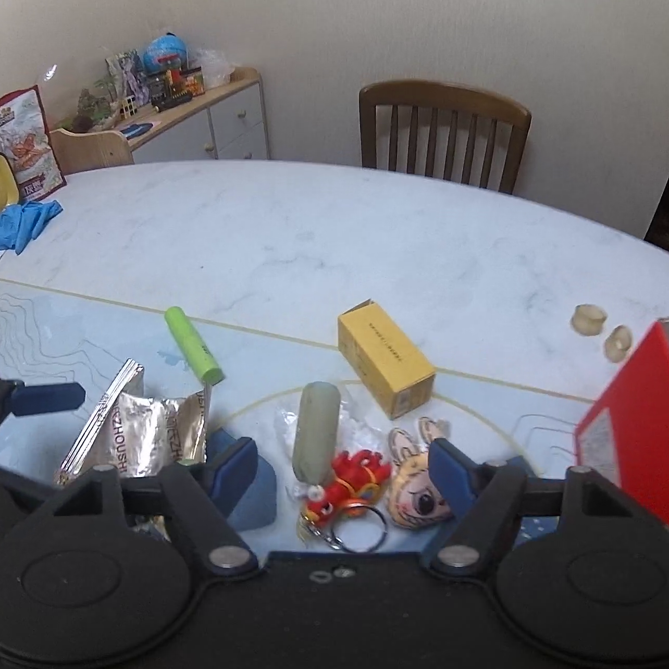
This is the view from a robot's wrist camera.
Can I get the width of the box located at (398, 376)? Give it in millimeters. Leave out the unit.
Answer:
41
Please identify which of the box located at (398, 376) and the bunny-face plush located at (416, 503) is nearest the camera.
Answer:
bunny-face plush
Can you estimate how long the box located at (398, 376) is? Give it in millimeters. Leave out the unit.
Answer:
78
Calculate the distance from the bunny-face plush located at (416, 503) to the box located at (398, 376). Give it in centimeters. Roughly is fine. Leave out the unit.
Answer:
7
